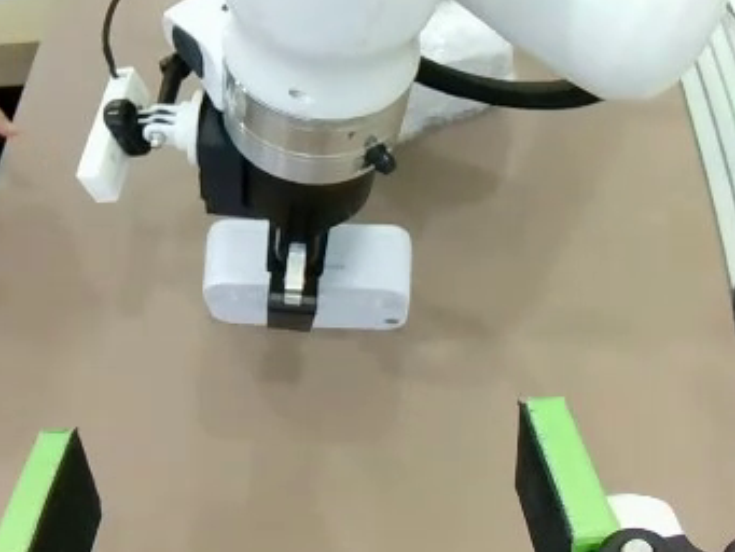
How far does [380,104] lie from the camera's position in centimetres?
32.5

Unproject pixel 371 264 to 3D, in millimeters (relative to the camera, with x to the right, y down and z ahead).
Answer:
(3, -7, 499)

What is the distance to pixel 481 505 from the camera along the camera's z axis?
50.0 cm

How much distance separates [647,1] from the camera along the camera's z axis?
0.821 feet

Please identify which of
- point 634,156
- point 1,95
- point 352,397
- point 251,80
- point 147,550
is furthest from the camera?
point 1,95

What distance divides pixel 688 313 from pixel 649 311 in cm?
3.3

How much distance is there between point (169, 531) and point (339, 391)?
0.149 meters

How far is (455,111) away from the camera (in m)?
0.615

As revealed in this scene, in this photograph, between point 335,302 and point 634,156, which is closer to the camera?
point 335,302

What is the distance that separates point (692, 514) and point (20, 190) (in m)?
0.570

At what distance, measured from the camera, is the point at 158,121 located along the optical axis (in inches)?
15.13

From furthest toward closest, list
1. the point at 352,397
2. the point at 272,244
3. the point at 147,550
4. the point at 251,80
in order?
the point at 352,397 > the point at 147,550 > the point at 272,244 > the point at 251,80

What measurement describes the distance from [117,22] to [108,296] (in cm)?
28.7

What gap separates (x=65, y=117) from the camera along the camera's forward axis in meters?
0.631

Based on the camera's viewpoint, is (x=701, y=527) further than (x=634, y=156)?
No

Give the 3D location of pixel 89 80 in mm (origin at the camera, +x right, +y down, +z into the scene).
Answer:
(-246, -172, 650)

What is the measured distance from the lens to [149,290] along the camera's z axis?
0.561 meters

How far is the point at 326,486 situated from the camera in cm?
50.2

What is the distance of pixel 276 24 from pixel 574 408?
363mm

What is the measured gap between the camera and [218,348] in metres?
0.543

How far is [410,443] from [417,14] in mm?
318

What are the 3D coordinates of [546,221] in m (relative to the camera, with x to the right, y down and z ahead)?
(0.140, -0.041, 0.600)
